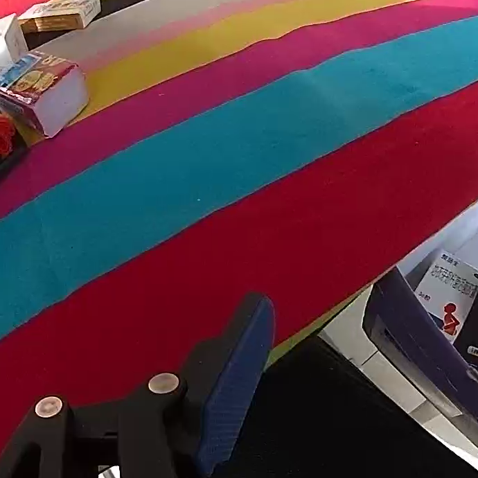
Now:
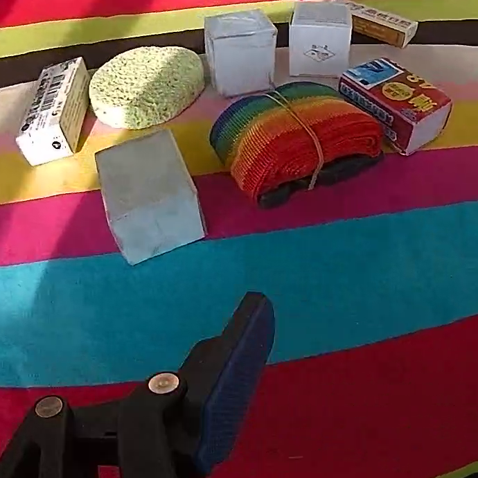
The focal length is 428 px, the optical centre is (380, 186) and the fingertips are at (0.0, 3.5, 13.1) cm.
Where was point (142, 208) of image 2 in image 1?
out of view
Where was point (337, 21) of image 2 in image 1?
out of view
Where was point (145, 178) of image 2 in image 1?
out of view
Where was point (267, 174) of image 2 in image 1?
out of view
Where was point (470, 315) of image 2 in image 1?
[87, 281]
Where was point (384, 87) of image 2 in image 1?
[18, 82]
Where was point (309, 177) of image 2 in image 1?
out of view
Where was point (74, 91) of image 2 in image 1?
out of view
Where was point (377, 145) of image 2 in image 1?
[8, 141]
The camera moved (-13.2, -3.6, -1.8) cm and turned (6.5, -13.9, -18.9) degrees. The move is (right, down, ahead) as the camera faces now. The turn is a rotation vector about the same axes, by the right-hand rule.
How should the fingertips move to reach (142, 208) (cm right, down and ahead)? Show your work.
Match in image 1: out of view, so can't triangulate
Depth by eye ≈ 15.0 cm
Right of the camera ≈ -9.4 cm
Down from the camera ≈ 0.9 cm
From the fingertips = (right, down, depth) - fingertips = (-9.4, 0.9, 15.0) - (0.0, 3.5, 13.1) = (-9.4, -2.6, 1.9) cm
Between the fingers? no
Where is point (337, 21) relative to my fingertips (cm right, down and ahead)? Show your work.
Match in image 1: out of view, so can't triangulate
Depth by eye ≈ 26.3 cm
Right of the camera ≈ -2.9 cm
Down from the camera ≈ -10.7 cm
From the fingertips = (right, down, depth) - fingertips = (-2.9, -10.7, 26.3) - (0.0, 3.5, 13.1) = (-2.9, -14.2, 13.2) cm
Between the fingers? no
